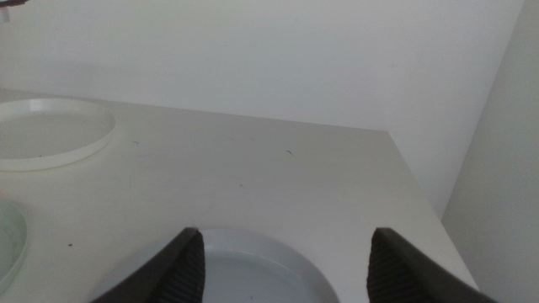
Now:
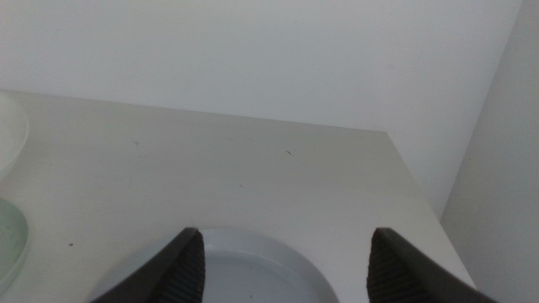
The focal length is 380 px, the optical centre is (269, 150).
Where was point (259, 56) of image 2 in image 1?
[260, 55]
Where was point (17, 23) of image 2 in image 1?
[16, 22]
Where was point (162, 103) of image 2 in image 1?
[162, 103]
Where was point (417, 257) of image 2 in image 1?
on the gripper
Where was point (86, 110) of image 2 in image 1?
[86, 110]
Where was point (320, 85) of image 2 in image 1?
[320, 84]
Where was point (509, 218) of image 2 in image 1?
[511, 217]
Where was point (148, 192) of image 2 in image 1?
[148, 192]
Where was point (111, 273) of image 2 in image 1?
[110, 273]
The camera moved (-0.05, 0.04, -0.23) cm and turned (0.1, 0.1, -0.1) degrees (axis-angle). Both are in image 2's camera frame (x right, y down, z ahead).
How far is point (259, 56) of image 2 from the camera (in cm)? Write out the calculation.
Match in image 1: (260, 55)
Lens distortion: small
With the camera's turn undone = (260, 55) rotated by (-0.1, -0.1, 0.1) degrees = (260, 56)
Shift in x = 260 - 259 = 1 px, too small to triangulate
Depth by eye: about 60.1 cm
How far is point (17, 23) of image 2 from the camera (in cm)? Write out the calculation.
Match in image 1: (16, 22)
Lens distortion: small
With the camera's turn undone = (16, 22) rotated by (-0.1, -0.1, 0.1) degrees = (15, 22)
Shift in x = 15 - 17 = -2 px, too small to triangulate
Depth by eye: about 58.3 cm
